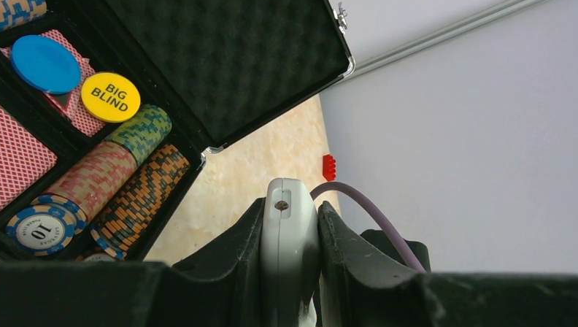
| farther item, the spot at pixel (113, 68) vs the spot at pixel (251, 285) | the spot at pixel (113, 68) |
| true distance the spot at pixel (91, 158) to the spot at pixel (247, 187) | 11 in |
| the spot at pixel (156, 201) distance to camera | 12 in |
